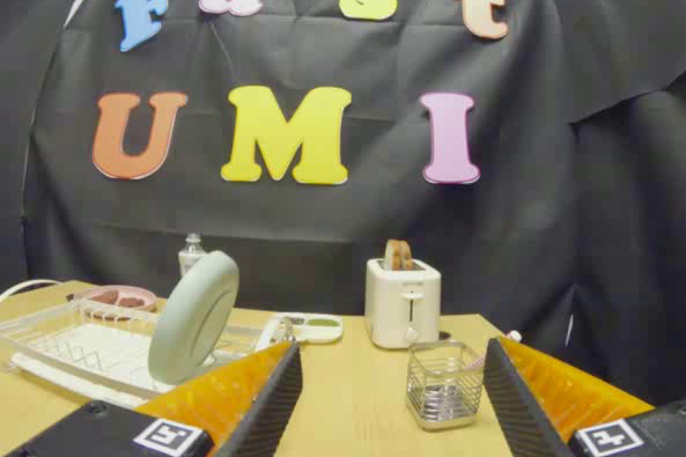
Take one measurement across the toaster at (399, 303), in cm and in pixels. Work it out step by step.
Real span ≈ 13.1 cm
Edge pixels: (366, 302), (440, 305)
Span in pixels = √((440 - 366)² + (305 - 302)²) = 74 px
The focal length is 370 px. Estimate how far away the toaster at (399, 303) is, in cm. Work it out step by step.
Depth = focal length × real span / span in pixels = 370 × 13.1 / 74 = 65.5 cm
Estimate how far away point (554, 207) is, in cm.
104.3
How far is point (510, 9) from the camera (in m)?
1.095
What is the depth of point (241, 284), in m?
0.895
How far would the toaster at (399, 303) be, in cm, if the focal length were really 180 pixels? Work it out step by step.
Depth = focal length × real span / span in pixels = 180 × 13.1 / 74 = 31.9 cm
